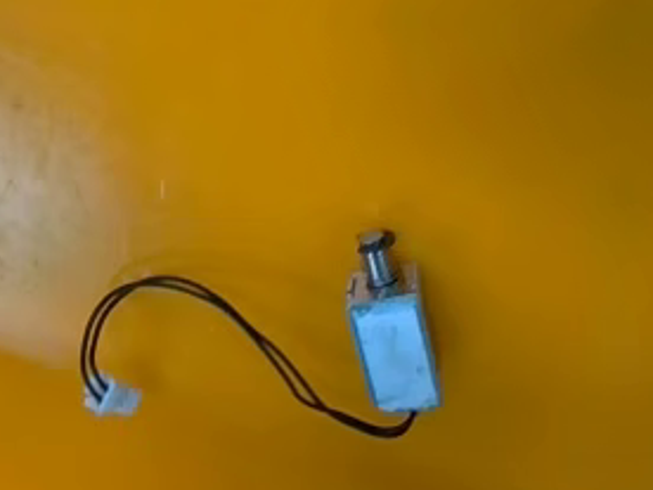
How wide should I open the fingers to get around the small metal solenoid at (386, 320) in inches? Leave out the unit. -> 0.4
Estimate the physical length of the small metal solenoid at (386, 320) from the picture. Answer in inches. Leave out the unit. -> 1.2
